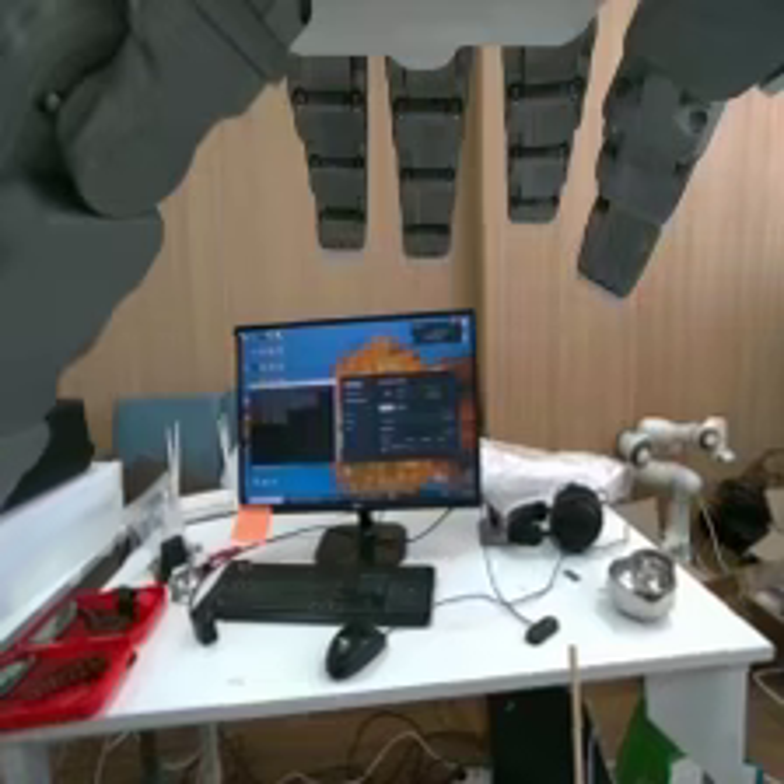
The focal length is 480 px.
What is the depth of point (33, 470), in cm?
102.8
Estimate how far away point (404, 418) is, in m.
1.054
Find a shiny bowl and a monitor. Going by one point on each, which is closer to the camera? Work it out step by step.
Shiny bowl: pixel (642, 582), depth ≈ 82.0 cm
Monitor: pixel (379, 411), depth ≈ 105.9 cm
Compare the depths: 82.0 < 105.9
Closer to the camera: shiny bowl
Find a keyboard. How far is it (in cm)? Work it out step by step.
Position in the image: (243, 593)
Edges: (212, 590), (432, 597)
Span in the image = √((432 - 212)² + (597 - 590)²) = 220 px
Physical span ≈ 43.2 cm
Depth = focal length × physical span / span in the image = 480 × 43.2 / 220 = 94.3 cm
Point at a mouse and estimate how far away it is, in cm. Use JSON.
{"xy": [355, 645], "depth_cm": 74.0}
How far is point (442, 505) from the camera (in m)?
1.044
